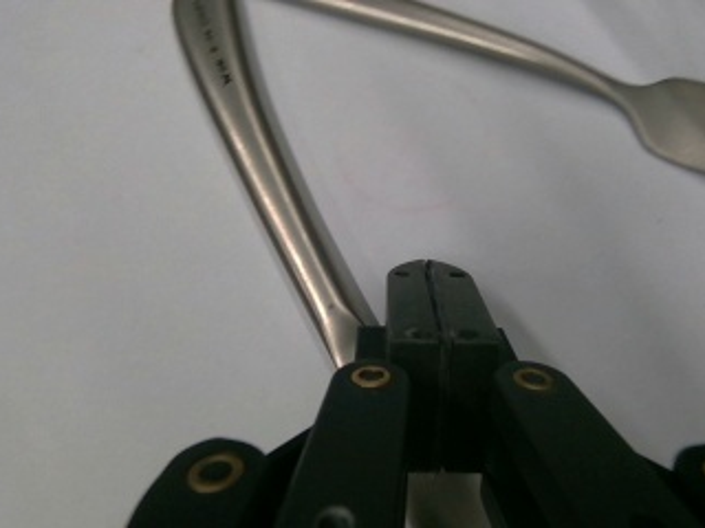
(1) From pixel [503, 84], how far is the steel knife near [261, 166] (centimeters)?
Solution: Around 6.6 cm.
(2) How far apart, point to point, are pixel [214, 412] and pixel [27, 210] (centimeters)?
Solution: 7.7 cm or so.
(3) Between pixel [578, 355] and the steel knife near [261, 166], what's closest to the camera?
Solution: The closer one is pixel [578, 355].
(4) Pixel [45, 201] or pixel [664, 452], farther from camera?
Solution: Pixel [45, 201] lies farther out.
